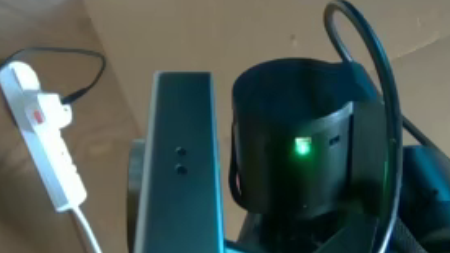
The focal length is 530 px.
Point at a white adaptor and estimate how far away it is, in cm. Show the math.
Pixel: (41, 111)
Opposite edges: (19, 62), (82, 202)
Apparent span = √((82 − 19)² + (202 − 62)²) = 154 px
Actual span ≈ 20.9 cm
Distance = focal length × actual span ÷ apparent span = 530 × 20.9 ÷ 154 = 71.9 cm
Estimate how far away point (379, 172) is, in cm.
25.1
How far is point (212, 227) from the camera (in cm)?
8.8
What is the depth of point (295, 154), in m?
0.231
